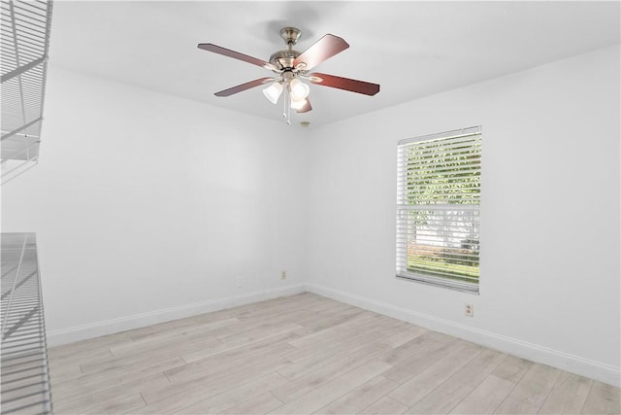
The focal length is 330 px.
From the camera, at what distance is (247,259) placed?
4.15 metres

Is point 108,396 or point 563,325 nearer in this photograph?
point 108,396

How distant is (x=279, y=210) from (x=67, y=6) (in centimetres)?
298

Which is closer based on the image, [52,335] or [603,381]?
[603,381]

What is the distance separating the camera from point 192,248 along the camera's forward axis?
3674mm

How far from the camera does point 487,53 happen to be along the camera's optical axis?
2.50 m

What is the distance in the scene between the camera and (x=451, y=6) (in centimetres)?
194

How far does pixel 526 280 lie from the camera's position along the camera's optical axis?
2.76 meters

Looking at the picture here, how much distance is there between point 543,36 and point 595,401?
95.0 inches

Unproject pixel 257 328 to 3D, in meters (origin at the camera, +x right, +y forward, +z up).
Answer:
(-0.52, 3.32, -1.20)

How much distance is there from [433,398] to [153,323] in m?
2.67

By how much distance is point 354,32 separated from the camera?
88.0 inches

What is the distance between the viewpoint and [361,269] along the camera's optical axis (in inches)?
161

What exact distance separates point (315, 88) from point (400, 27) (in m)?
1.19

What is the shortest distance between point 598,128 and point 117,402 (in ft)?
12.3

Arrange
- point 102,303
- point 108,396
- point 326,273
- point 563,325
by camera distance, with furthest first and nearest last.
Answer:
point 326,273
point 102,303
point 563,325
point 108,396

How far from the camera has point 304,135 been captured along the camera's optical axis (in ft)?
15.7

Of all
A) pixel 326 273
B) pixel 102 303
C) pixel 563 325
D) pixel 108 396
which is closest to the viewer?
pixel 108 396

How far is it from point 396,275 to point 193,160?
2565 millimetres

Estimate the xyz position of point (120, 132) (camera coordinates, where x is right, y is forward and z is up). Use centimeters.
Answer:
(-181, 319, 71)

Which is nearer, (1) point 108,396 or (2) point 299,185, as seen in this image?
(1) point 108,396

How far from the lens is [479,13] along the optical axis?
6.56 ft

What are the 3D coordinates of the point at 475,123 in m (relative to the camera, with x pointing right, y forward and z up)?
(1.53, 3.09, 0.77)
